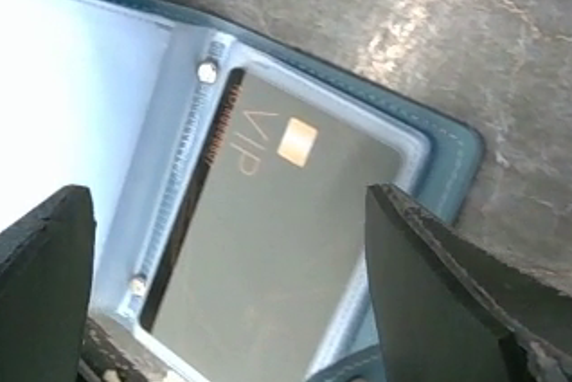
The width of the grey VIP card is 5.2 cm.
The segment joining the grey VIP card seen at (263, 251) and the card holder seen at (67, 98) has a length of 6.9 cm.
